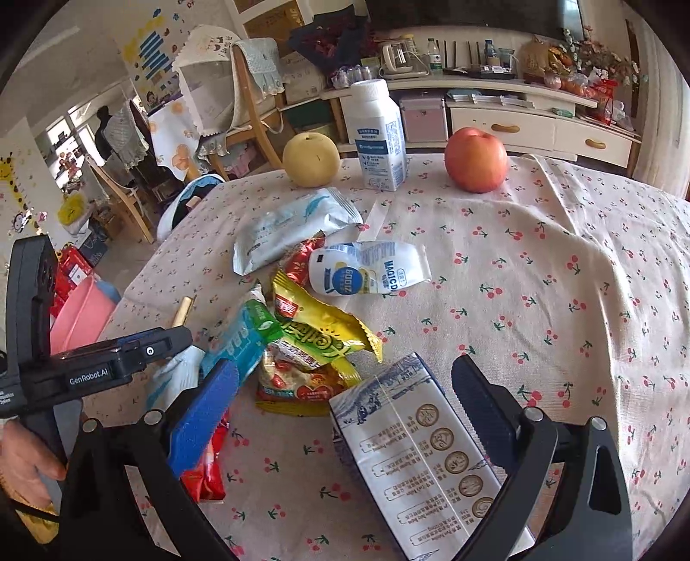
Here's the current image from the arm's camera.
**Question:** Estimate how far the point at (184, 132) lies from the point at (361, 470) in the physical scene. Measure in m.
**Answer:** around 1.545 meters

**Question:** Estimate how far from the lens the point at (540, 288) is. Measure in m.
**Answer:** around 0.170 meters

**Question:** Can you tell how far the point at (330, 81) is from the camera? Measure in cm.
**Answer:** around 110.0 centimeters

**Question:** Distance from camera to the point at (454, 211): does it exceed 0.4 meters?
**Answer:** nope

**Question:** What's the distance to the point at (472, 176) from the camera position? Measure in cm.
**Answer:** around 24.9 centimeters

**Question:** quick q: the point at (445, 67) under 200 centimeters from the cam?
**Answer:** yep

